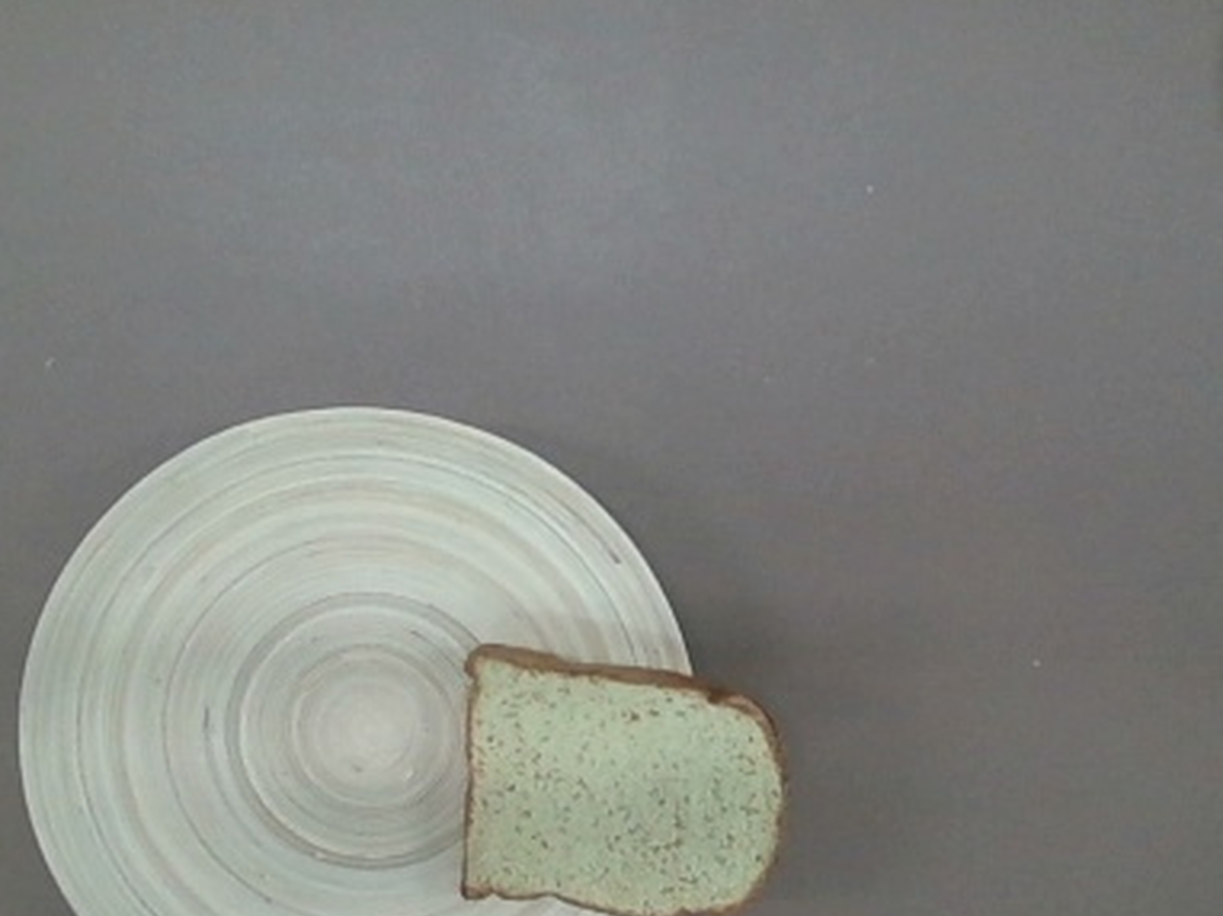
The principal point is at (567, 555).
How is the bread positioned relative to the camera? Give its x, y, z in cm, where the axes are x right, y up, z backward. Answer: [2.5, -10.4, -53.7]
